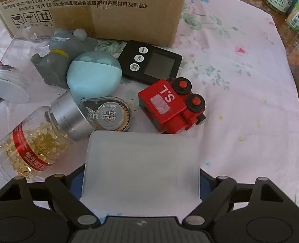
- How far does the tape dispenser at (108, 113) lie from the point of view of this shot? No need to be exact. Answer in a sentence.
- From the lens, the tape dispenser at (108, 113) is about 17 cm away.
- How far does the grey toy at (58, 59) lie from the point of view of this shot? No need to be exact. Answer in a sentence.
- From the lens, the grey toy at (58, 59) is about 16 cm away.
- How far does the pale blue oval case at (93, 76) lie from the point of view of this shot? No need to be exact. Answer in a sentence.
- From the lens, the pale blue oval case at (93, 76) is about 17 cm away.
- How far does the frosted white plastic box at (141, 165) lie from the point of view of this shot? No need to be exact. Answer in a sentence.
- From the lens, the frosted white plastic box at (141, 165) is about 11 cm away.
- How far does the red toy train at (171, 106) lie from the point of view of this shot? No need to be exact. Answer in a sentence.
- From the lens, the red toy train at (171, 106) is about 16 cm away.
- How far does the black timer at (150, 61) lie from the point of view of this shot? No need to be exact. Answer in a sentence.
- From the lens, the black timer at (150, 61) is about 20 cm away.
